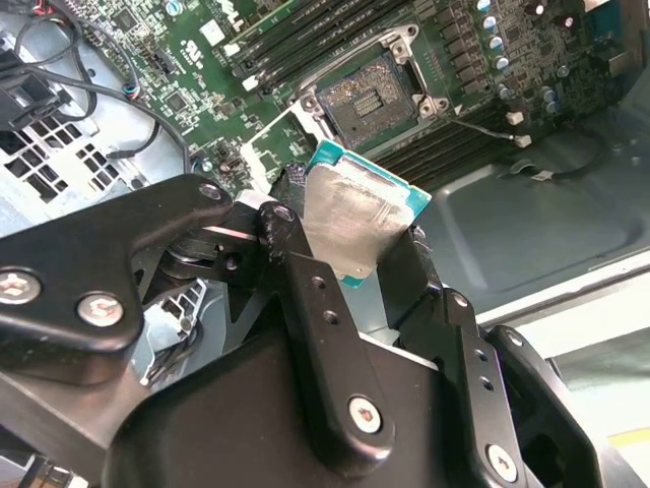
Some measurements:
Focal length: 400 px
The cpu at pixel [355, 203] and the spot at [324, 337] are 7.7 centimetres apart.
Weighing the spot at [296, 27] against the cpu at pixel [355, 203] for camera distance, the nearer is the cpu at pixel [355, 203].
Looking at the spot at [502, 163] and the spot at [324, 337], what sits nearer the lens is the spot at [324, 337].
The spot at [610, 193] sits 23.8 centimetres from the camera.
The range from the camera to the spot at [230, 32] is 26.9 centimetres.
